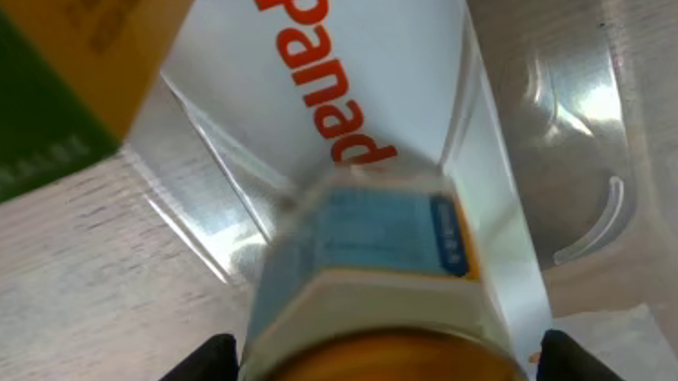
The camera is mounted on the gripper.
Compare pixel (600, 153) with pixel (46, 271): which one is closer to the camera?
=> pixel (600, 153)
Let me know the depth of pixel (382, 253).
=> 86 millimeters
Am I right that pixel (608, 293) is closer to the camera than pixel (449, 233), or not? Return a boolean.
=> false
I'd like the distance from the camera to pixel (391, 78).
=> 96 millimeters
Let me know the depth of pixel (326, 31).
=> 91 millimeters
